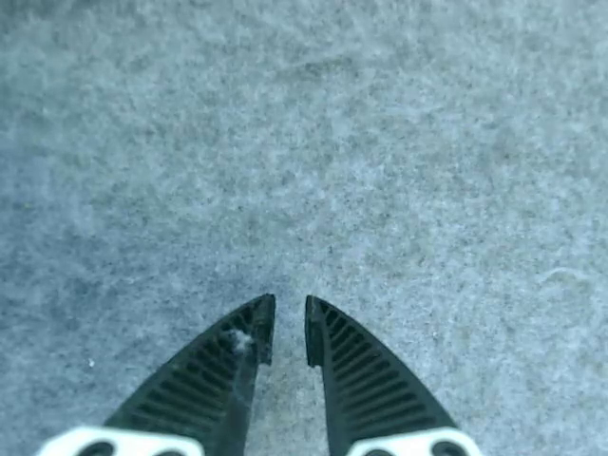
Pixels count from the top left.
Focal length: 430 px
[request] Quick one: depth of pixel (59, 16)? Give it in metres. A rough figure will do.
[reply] 0.15 m
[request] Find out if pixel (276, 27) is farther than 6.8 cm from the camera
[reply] Yes
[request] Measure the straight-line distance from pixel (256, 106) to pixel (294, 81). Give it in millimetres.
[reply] 20 mm
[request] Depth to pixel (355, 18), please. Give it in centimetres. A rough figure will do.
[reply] 18 cm
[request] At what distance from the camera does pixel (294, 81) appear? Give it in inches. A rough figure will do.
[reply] 7 in
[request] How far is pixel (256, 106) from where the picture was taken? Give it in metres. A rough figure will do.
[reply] 0.16 m
